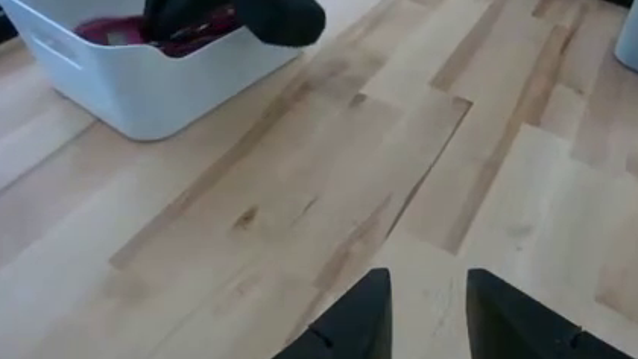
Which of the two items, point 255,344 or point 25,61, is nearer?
point 255,344

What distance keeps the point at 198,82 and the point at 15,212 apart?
0.14 meters

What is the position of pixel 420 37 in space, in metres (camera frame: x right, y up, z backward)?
(0.099, 0.138, -0.475)

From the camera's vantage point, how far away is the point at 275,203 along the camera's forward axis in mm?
330

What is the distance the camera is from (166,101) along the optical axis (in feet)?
1.14

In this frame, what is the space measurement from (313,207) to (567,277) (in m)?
0.17

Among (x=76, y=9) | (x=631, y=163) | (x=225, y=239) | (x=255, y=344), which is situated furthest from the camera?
(x=76, y=9)

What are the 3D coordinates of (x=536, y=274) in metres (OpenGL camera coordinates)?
(0.138, -0.060, -0.294)

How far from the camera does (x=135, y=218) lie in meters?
0.32

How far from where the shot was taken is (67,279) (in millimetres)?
290

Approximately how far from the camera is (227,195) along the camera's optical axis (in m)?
0.33

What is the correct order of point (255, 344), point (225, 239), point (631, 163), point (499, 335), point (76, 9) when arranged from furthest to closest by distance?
1. point (76, 9)
2. point (631, 163)
3. point (225, 239)
4. point (255, 344)
5. point (499, 335)

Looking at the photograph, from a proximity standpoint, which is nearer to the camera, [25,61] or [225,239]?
[225,239]

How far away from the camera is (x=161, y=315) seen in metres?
0.28

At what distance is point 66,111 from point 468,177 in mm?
296

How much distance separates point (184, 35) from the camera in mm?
378

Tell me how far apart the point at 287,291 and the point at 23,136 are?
0.22 metres

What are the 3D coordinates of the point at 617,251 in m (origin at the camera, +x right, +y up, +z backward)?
(0.202, -0.049, -0.307)

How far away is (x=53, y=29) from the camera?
32.3cm

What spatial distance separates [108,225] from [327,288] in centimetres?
13.8

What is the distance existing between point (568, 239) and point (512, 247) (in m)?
0.04

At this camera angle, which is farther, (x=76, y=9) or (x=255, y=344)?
(x=76, y=9)

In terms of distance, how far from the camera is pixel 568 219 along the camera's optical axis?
325mm
